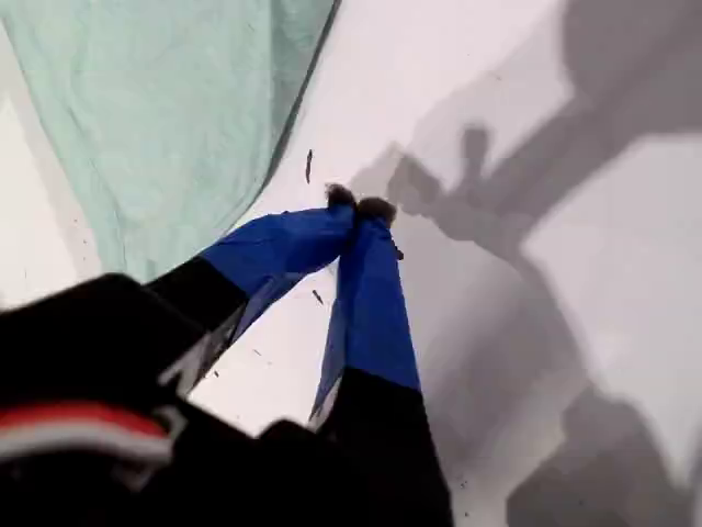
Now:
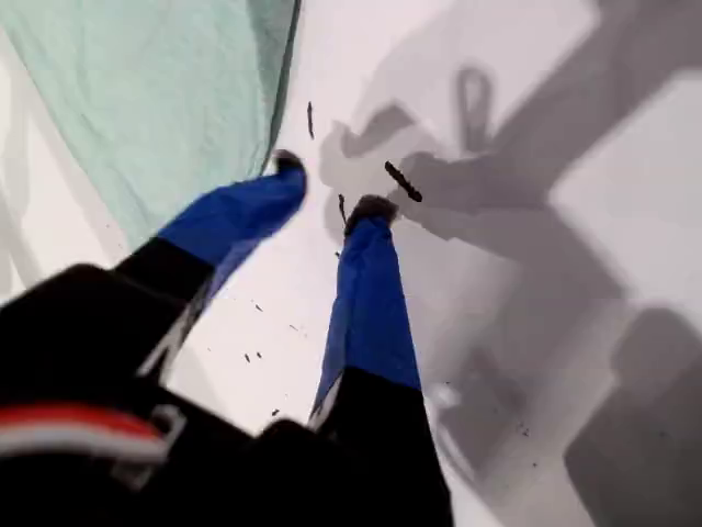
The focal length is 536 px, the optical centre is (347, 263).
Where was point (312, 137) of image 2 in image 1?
[308, 182]
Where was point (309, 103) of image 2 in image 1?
[310, 151]
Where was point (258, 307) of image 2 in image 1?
hidden
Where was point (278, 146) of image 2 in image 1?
[272, 183]
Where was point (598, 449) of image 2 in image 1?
[529, 505]
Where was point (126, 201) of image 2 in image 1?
[102, 201]
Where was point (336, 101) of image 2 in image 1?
[336, 155]
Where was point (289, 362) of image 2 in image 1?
[248, 385]
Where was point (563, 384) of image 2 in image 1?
[507, 443]
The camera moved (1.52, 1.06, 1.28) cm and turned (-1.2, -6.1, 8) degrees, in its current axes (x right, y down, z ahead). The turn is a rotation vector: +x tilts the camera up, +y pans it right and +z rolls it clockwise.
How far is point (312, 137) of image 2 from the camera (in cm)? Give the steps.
Same point in image 1: (308, 182)
Lens distortion: small
Without the rotation = (308, 182) rotated by (1.2, 6.1, -8) degrees = (353, 173)
Shift in x = 353 − 312 = 41 px
Pixels from centre = 353 − 347 = 6 px
Depth = (focal length × move right − pixels from centre × move ahead) ÷ shift = (536 × 1.52 − 6 × 1.28) ÷ 41 = (814.72 − 7.68) ÷ 41 = 807.04 ÷ 41 = 19.7 cm
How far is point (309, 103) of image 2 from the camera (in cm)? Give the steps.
Same point in image 1: (310, 151)
Lens distortion: small
Without the rotation = (310, 151) rotated by (1.2, 6.1, -8) degrees = (351, 142)
Shift in x = 351 − 309 = 42 px
Pixels from centre = 351 − 347 = 4 px
Depth = (focal length × move right − pixels from centre × move ahead) ÷ shift = (536 × 1.52 − 4 × 1.28) ÷ 42 = (814.72 − 5.12) ÷ 42 = 809.6 ÷ 42 = 19.3 cm
